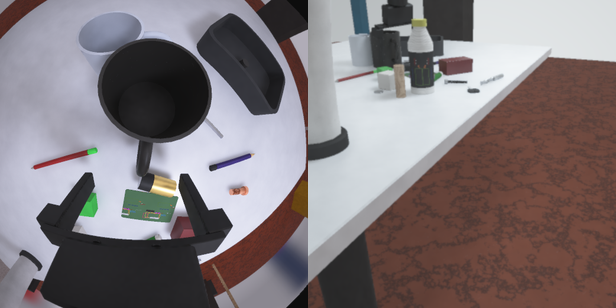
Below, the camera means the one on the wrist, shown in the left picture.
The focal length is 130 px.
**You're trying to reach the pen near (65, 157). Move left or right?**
Left.

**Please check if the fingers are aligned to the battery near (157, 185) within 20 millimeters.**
No.

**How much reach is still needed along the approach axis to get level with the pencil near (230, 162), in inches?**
1.8 inches.

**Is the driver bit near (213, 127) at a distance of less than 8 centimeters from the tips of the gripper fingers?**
No.

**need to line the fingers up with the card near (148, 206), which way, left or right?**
Right.

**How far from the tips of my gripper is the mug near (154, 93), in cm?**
12.0 centimeters.

